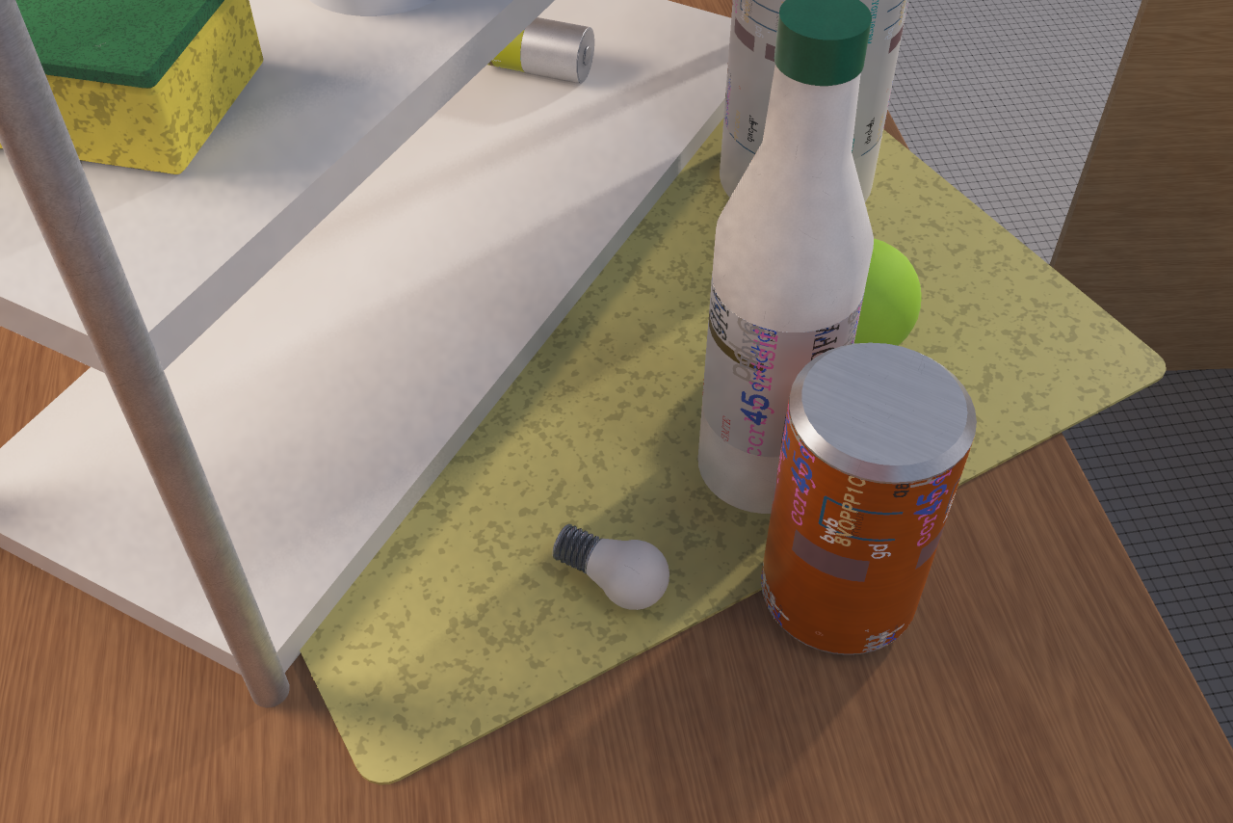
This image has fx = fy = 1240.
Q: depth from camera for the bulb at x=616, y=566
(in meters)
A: 0.508 metres.
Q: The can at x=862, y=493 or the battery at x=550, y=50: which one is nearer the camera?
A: The can.
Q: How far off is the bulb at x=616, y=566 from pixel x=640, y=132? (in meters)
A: 0.311 metres.
